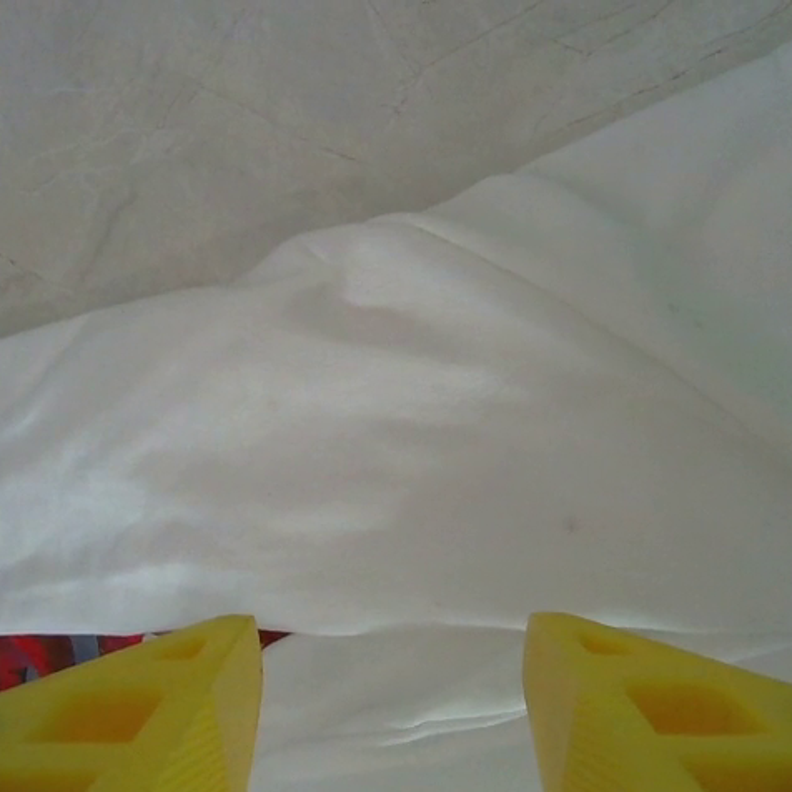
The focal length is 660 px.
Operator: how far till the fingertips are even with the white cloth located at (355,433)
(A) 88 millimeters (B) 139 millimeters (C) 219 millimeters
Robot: (A) 88 millimeters
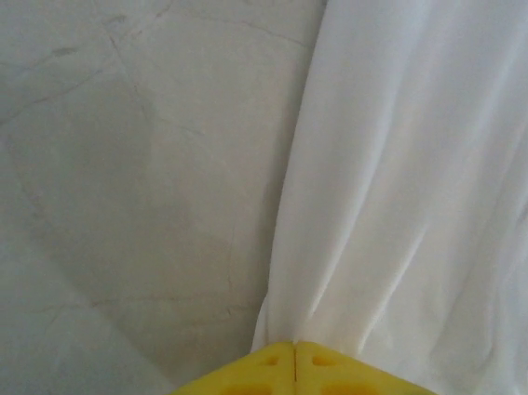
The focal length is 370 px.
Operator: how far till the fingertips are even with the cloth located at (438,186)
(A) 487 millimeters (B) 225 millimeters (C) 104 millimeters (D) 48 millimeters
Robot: (D) 48 millimeters
